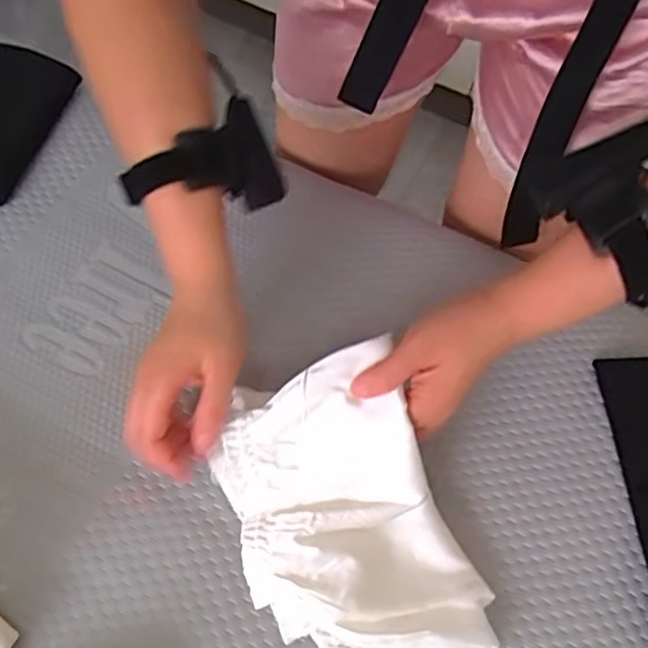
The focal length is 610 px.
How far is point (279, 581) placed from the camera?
39.3cm

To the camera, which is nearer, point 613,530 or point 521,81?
point 613,530

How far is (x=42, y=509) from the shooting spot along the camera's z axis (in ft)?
1.36

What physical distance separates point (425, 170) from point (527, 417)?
98.4 centimetres

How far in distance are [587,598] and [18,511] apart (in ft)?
1.41

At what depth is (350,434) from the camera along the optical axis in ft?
1.37

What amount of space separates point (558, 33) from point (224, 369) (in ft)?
1.15

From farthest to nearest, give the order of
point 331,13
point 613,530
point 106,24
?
1. point 331,13
2. point 613,530
3. point 106,24

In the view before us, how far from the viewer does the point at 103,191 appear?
597 millimetres

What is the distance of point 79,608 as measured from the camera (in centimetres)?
38.0

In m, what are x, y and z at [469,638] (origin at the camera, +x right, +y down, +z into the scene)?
(0.100, 0.221, 0.407)

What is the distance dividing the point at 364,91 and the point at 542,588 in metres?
0.41

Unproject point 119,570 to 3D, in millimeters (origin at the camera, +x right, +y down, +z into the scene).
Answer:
(-149, 181, 401)

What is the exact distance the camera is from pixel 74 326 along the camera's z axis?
51.3cm

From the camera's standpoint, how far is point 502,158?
0.62 metres

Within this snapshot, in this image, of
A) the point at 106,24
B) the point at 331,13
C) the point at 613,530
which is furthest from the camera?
the point at 331,13

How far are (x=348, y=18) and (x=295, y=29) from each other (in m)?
0.06

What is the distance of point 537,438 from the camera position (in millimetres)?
525

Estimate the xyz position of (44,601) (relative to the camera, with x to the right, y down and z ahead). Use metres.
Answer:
(-0.198, 0.196, 0.378)

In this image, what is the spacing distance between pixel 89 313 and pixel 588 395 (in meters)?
0.43

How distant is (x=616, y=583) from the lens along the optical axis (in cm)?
46.8

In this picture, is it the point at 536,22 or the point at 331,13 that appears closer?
the point at 536,22

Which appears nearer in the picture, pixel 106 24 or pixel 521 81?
pixel 106 24
